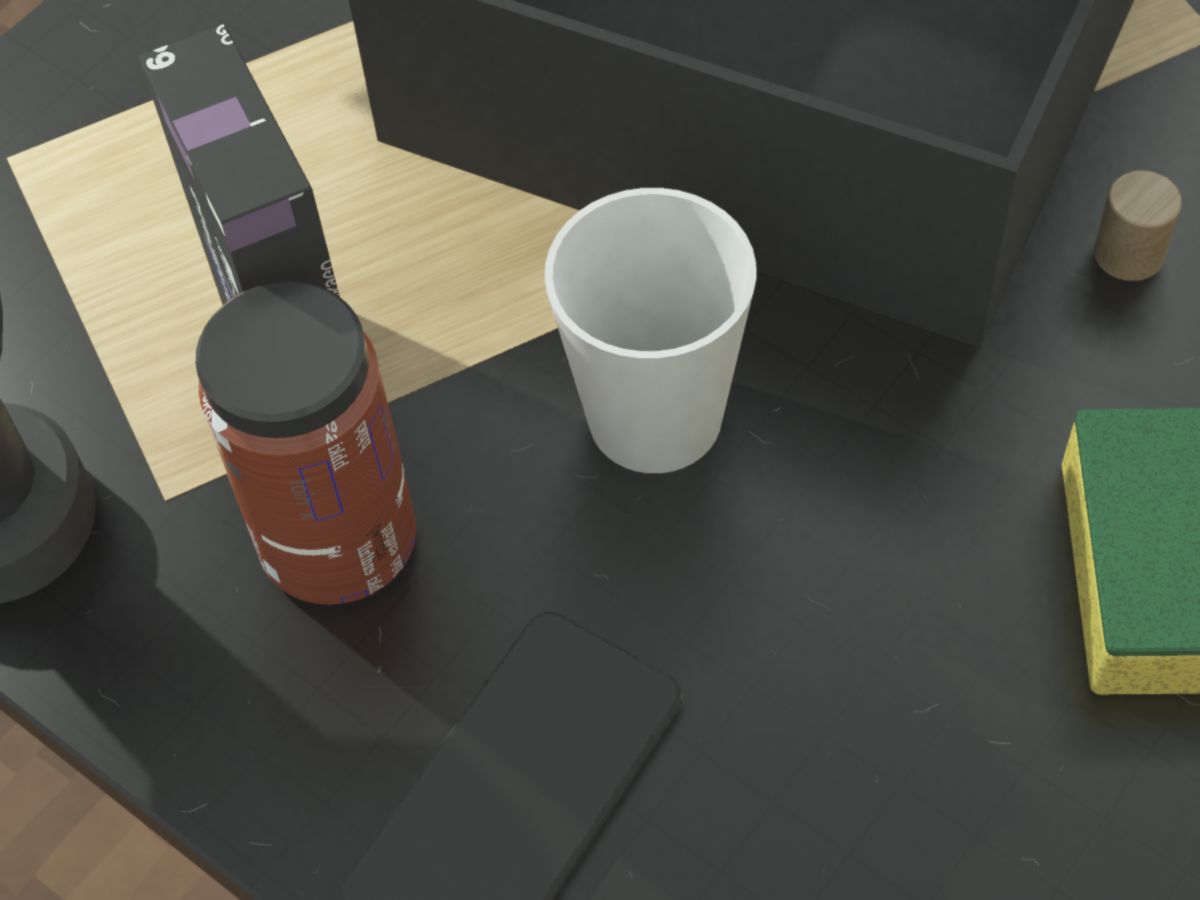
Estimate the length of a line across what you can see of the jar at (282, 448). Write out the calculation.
Physical size ≈ 6.4 cm
Edges: (223, 463), (391, 422)
Size in the image = √((391 - 223)² + (463 - 422)²) = 173 px
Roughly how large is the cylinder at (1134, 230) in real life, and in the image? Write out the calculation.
Physical size ≈ 4.9 cm
Edges: (1120, 278), (1153, 172)
Size in the image = √((1153 - 1120)² + (278 - 172)²) = 111 px
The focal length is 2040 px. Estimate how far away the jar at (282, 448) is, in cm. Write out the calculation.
Depth = focal length · physical size / size in the image = 2040 · 6.4 / 173 = 75.5 cm
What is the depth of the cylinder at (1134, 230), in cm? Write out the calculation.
Depth = focal length · physical size / size in the image = 2040 · 4.9 / 111 = 90.1 cm
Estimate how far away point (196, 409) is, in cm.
89.1
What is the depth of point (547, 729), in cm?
79.6
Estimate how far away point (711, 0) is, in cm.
100.1
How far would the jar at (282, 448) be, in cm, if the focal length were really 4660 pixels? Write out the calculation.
Depth = focal length · physical size / size in the image = 4660 · 6.4 / 173 = 172.4 cm
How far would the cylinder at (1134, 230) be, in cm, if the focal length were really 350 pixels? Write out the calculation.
Depth = focal length · physical size / size in the image = 350 · 4.9 / 111 = 15.5 cm
